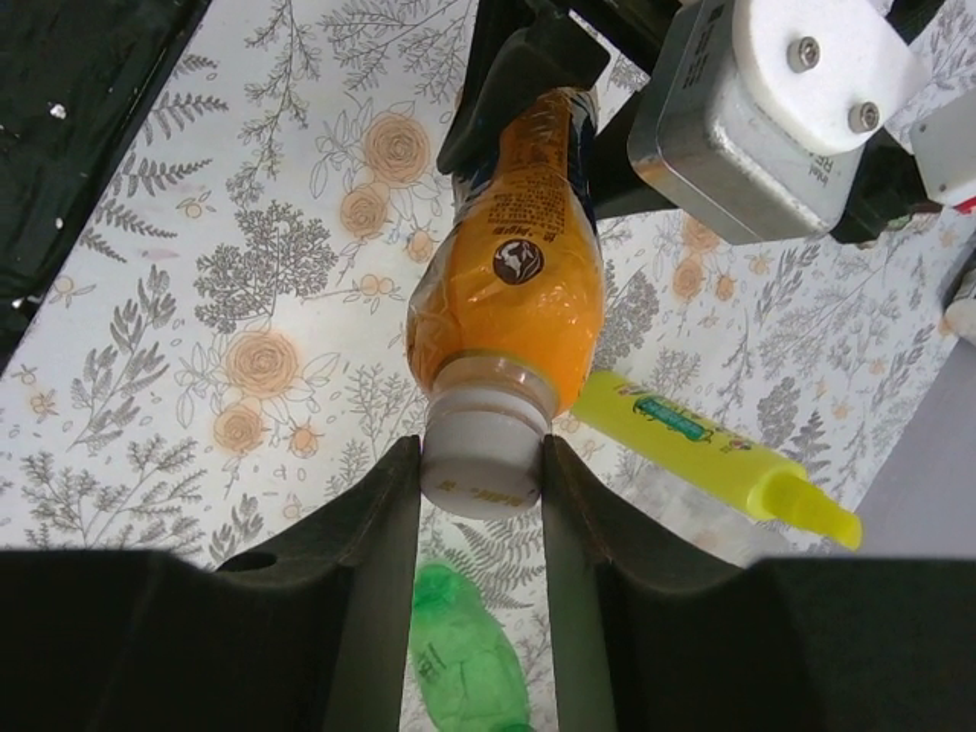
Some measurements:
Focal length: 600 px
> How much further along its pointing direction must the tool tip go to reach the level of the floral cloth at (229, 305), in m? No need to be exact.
0.16
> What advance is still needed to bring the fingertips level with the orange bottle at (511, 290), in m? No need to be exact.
0.04
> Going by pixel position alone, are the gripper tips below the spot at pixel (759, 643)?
No.
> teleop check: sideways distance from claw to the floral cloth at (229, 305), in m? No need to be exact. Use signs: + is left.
+0.14
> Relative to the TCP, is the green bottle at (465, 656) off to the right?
No.
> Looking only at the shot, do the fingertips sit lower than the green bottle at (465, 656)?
No.
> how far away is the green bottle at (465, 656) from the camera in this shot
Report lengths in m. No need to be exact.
0.35
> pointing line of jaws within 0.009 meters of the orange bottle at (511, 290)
No.
